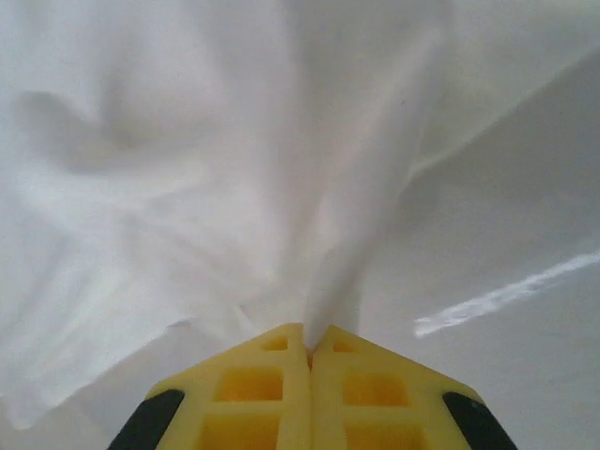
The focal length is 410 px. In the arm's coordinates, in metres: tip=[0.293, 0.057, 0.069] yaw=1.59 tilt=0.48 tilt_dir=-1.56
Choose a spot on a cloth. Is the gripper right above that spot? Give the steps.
Cloth: pixel (367, 220)
Going straight down, the gripper lands at: (388, 235)
Gap right in the picture ≈ -0.008 m
Gap up in the picture ≈ 0.005 m
Picture right, in the arm's axes = (cos(yaw), sin(yaw)) = (cos(1.59), sin(1.59)) = (-0.019, 1.000)
Picture up, in the arm's axes = (-sin(yaw), cos(yaw)) = (-1.000, -0.019)
Move = gap right × picture right + gap up × picture up = -0.008 × (-0.019, 1.000) + 0.005 × (-1.000, -0.019) = (-0.005, -0.008) m
Goal = tip + move = (0.293, 0.057) + (-0.005, -0.008) = (0.288, 0.049) m
Length of the move = √((-0.005)² + (-0.008)²) = 0.009 m
Lined up (within 0.02 m)? 0.009 < 0.02, so yes
